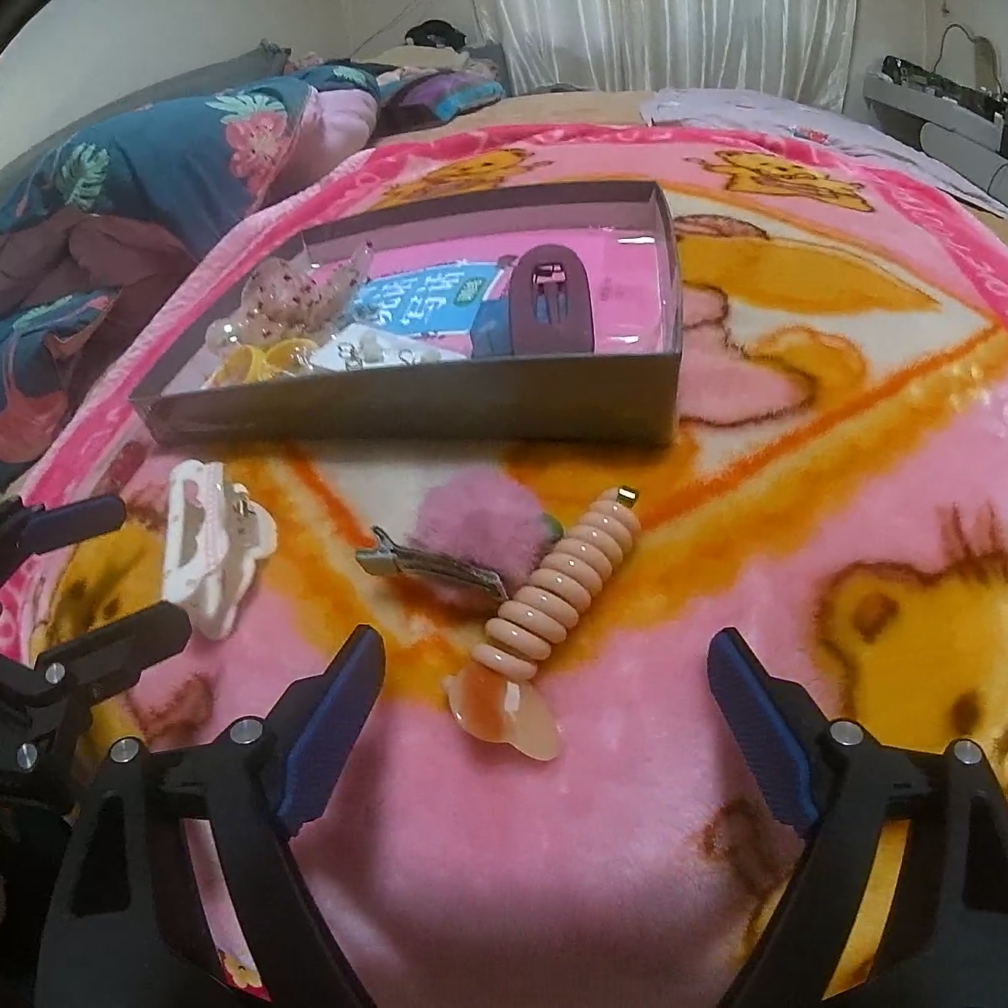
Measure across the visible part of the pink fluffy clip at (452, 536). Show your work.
Actual size ~ 3.4 cm
Edge pixels: (423, 500), (503, 598)
Size in pixels = sqrt((503 - 423)**2 + (598 - 500)**2) = 127 px
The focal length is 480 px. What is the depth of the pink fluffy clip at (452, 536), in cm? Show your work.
Depth = focal length * actual size / size in pixels = 480 * 3.4 / 127 = 12.9 cm
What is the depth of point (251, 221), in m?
0.441
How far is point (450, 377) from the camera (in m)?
0.157
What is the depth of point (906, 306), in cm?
21.7
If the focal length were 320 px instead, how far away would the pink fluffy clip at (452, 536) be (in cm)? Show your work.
Depth = focal length * actual size / size in pixels = 320 * 3.4 / 127 = 8.6 cm
